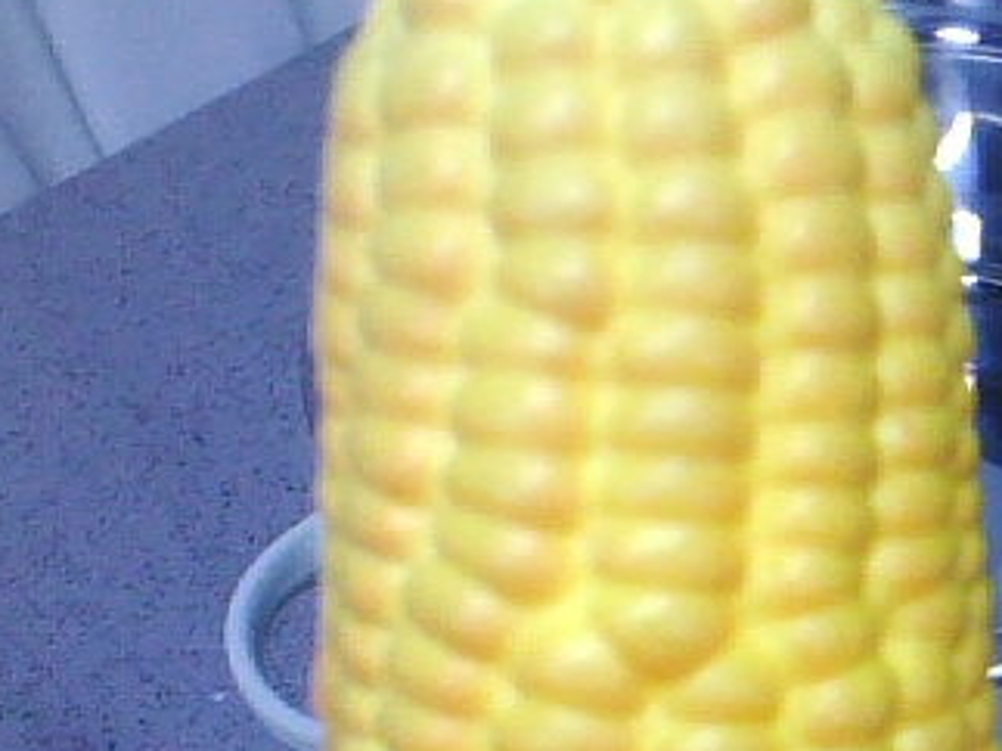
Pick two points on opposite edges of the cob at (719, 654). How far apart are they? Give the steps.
Physical size ≈ 4.3 cm
Endpoints: (320, 658), (987, 652)
Size in the image = √((987 − 320)² + (658 − 652)²) = 667 px
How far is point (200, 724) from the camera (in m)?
0.453
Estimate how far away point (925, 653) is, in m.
0.092
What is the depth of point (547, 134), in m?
0.085
